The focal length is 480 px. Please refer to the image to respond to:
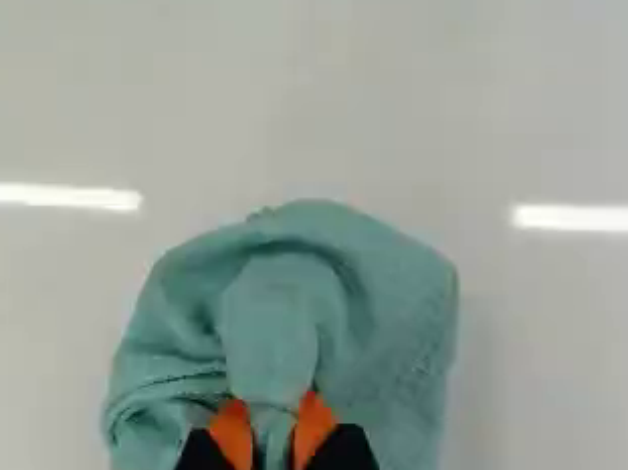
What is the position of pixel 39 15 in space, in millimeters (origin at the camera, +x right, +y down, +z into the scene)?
(-192, -151, 352)

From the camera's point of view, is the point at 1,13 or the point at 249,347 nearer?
the point at 249,347

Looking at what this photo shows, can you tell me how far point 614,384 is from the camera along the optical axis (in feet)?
0.826

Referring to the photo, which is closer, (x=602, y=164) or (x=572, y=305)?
(x=572, y=305)

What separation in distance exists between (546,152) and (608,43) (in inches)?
3.18

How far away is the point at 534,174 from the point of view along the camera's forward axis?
0.296 meters

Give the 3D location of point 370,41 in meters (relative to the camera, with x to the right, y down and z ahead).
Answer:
(0.033, -0.118, 0.333)

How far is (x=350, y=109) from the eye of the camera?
1.038 feet

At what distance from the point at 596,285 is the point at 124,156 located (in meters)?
0.285

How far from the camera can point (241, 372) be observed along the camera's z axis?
14.2cm

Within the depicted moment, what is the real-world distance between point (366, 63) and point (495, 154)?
9.7 cm

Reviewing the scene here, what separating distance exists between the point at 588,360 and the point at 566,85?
161 mm

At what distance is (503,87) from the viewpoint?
1.041ft

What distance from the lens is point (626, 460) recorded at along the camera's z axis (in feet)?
0.779

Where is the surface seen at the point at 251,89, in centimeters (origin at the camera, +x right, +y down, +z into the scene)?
(-4.1, -8.9, 32.4)

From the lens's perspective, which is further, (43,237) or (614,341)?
(43,237)

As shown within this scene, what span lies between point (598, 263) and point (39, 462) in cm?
32.9

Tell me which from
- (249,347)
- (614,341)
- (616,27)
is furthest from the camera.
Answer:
(616,27)

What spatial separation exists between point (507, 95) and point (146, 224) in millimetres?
228

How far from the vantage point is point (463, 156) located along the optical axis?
302 mm

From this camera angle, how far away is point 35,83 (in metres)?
0.332

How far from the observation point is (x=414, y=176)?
0.979 feet

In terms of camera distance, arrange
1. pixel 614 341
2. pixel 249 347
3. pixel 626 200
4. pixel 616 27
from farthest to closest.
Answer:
1. pixel 616 27
2. pixel 626 200
3. pixel 614 341
4. pixel 249 347
